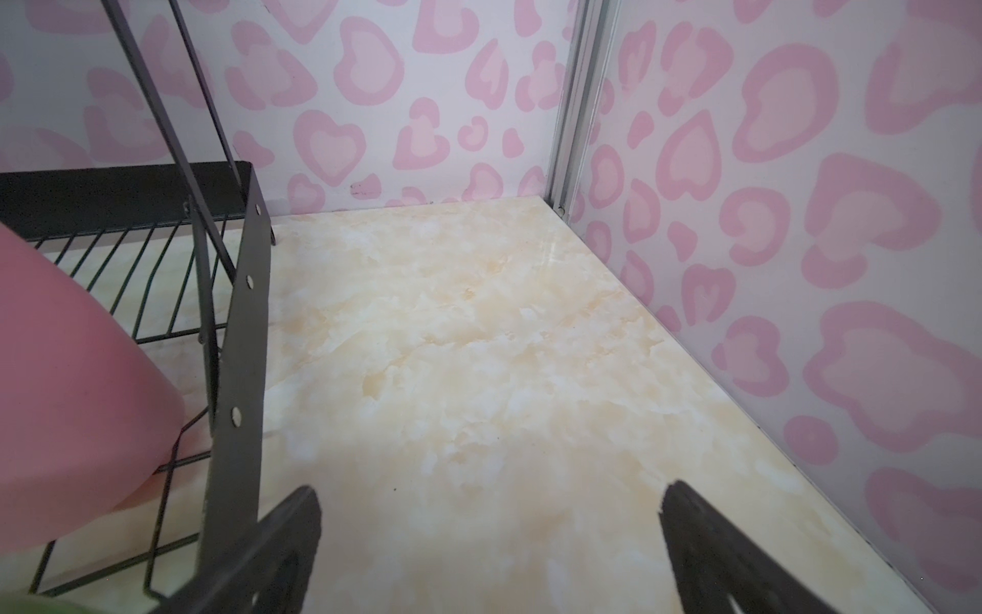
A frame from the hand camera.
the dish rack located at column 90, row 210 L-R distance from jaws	Left 320 millimeters
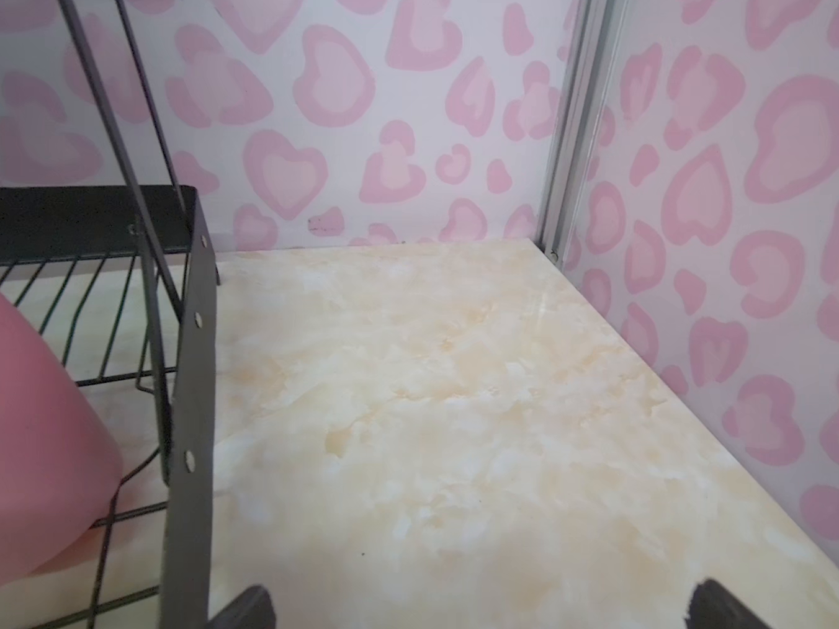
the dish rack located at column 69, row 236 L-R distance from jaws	Left 292 millimeters
